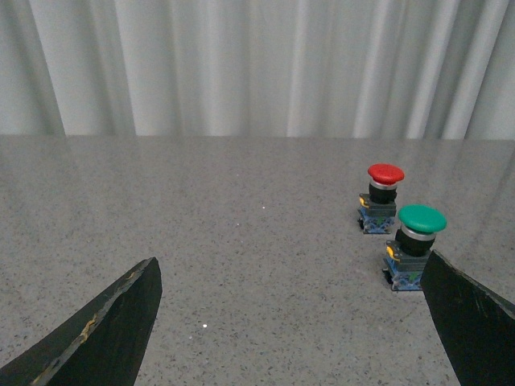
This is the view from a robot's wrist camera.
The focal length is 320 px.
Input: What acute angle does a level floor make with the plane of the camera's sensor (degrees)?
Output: 62
